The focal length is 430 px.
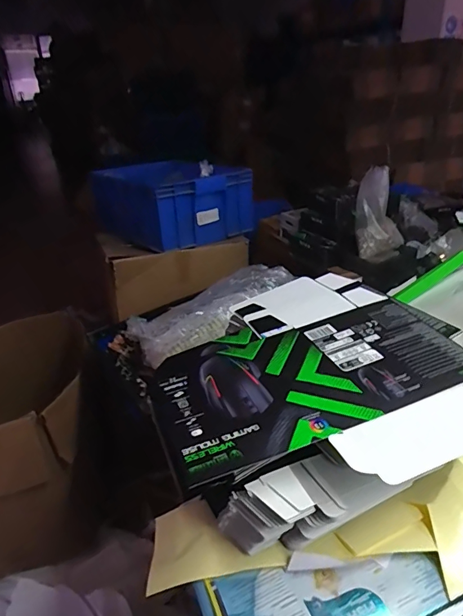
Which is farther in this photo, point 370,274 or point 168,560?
point 370,274

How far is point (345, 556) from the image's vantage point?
43.9cm

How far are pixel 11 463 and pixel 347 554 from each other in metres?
0.893

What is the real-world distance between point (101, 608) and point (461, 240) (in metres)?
1.162

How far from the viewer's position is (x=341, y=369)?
1.679ft

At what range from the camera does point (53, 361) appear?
1.384 m

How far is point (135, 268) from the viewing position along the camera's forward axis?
4.045 ft

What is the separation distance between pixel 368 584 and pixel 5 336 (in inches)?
53.76

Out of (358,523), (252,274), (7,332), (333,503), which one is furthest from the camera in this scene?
(7,332)

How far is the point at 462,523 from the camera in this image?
0.452 meters

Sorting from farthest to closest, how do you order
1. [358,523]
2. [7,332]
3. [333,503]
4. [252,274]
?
[7,332]
[252,274]
[358,523]
[333,503]

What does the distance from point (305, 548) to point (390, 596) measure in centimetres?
8.6

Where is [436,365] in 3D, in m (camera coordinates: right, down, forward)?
(0.237, 0.067, 0.500)

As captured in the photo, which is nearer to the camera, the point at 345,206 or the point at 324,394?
the point at 324,394

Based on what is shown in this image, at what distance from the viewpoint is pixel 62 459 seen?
1.069 metres

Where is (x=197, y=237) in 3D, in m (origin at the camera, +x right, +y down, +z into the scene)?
(-0.108, -0.228, 1.387)

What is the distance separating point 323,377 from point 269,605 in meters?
0.232

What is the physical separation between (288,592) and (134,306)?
1.035 metres

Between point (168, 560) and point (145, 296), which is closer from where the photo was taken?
point (168, 560)

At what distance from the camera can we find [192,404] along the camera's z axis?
47.3 centimetres

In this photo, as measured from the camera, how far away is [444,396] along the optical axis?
45.8 centimetres

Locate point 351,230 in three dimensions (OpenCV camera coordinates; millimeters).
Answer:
(313, -201, 1125)

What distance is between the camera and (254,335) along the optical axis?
591 millimetres
